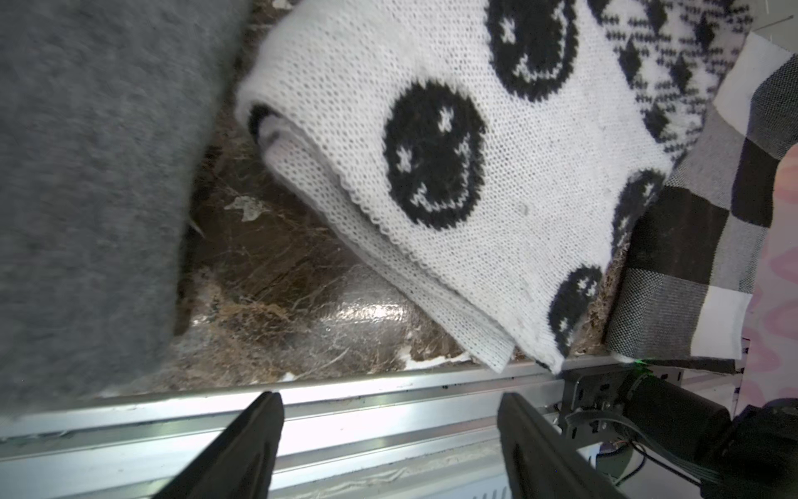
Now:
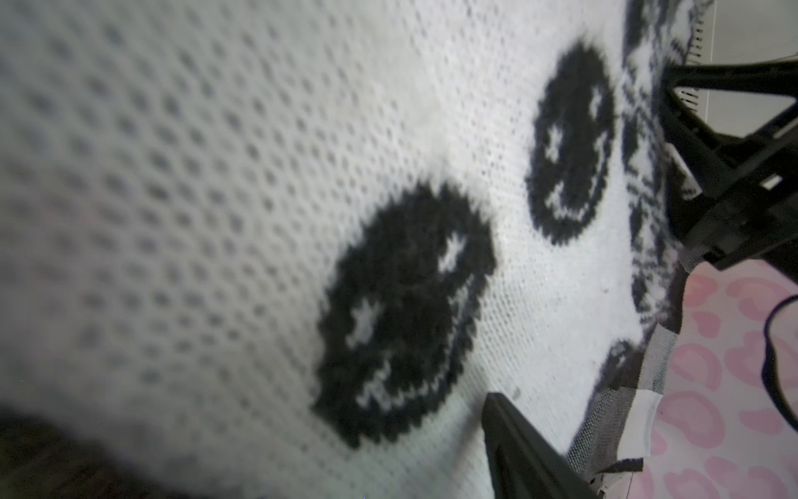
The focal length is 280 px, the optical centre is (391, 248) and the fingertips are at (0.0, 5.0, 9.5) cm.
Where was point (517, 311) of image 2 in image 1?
[513, 155]
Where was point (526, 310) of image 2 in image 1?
[521, 153]
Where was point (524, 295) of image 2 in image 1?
[516, 143]
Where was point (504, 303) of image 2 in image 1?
[501, 151]
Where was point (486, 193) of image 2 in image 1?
[461, 80]
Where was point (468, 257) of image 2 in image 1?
[459, 121]
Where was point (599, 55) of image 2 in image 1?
out of view
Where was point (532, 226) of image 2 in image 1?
[507, 92]
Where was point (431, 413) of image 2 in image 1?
[461, 220]
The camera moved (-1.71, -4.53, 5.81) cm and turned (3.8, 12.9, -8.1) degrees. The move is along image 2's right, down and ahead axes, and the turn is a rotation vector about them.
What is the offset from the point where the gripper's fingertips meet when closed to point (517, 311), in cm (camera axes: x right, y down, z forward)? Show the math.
Match in image 1: (513, 155)
Lens distortion: small, but non-square pixels can throw off triangulation
Depth ≈ 10.1 cm
Right of the camera ≈ 4.6 cm
Down from the camera ≈ 2.1 cm
Offset = (right, down, depth) - fingertips = (4.6, 2.1, 10.1) - (0.0, 5.0, 9.5) = (4.6, -2.9, 0.6) cm
Is that point where the fingertips would close? no
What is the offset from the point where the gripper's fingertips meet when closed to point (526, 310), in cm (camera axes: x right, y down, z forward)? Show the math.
Match in image 1: (521, 153)
Lens distortion: small, but non-square pixels can throw off triangulation
Depth ≈ 10.5 cm
Right of the camera = (x - centre x) × depth / focal length = (526 - 391) × 10.5 / 280 = 5.1 cm
Down from the camera = (y - centre y) × depth / focal length = (310 - 248) × 10.5 / 280 = 2.3 cm
Offset = (right, down, depth) - fingertips = (5.1, 2.3, 10.5) - (0.0, 5.0, 9.5) = (5.1, -2.7, 1.0) cm
Is that point where the fingertips would close? no
